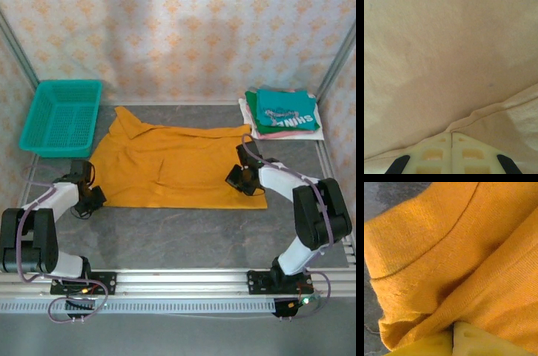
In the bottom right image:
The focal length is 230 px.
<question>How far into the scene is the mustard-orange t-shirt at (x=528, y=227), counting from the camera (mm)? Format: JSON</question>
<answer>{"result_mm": 83}</answer>
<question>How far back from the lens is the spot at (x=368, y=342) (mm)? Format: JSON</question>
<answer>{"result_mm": 94}</answer>
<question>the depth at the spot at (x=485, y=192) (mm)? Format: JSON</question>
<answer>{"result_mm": 80}</answer>
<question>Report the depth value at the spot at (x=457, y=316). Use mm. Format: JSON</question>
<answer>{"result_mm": 88}</answer>
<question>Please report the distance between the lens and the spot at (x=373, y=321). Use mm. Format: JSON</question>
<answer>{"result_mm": 91}</answer>
